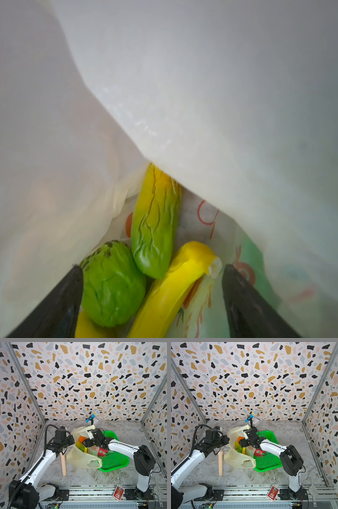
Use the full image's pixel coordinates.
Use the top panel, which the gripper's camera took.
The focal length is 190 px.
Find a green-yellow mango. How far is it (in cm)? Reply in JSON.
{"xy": [154, 228], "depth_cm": 18.3}
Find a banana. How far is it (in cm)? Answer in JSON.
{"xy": [178, 286], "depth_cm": 17.3}
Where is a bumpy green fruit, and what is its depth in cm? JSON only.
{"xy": [113, 289], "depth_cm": 17.0}
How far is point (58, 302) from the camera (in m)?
0.069
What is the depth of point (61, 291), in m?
0.074
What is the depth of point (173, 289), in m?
0.175
